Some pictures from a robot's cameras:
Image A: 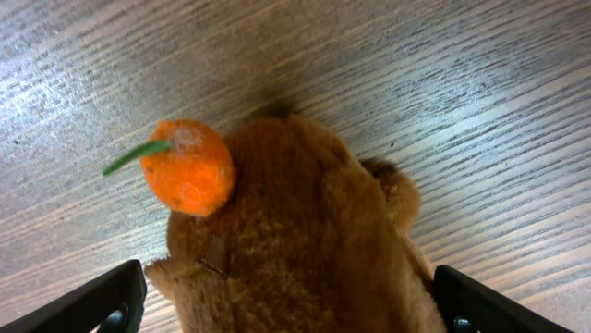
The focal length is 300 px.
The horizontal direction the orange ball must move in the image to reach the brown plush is right.
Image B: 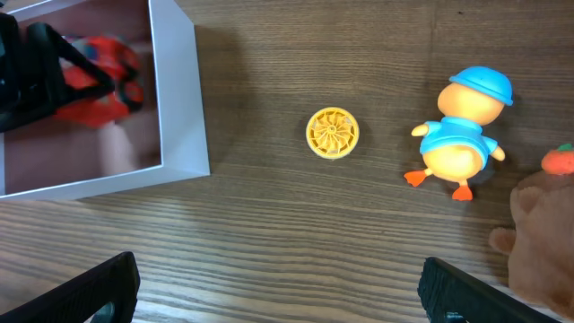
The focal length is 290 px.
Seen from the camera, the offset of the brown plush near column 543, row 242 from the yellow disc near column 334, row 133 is 14.9 cm right, 8.9 cm down and 6.5 cm back.
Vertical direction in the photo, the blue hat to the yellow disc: down.
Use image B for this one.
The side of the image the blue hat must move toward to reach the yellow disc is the left.
